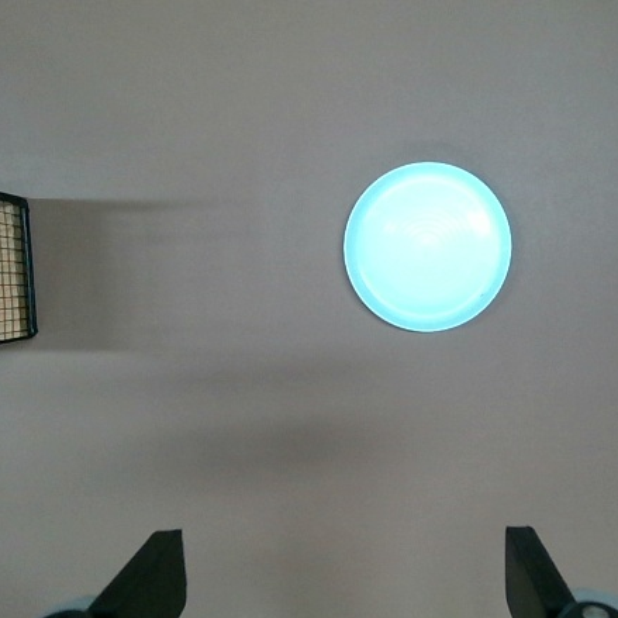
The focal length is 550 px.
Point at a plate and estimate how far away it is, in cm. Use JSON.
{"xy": [428, 247], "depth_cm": 61.6}
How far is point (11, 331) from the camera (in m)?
0.607
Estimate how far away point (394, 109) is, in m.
0.598
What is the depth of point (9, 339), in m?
0.599
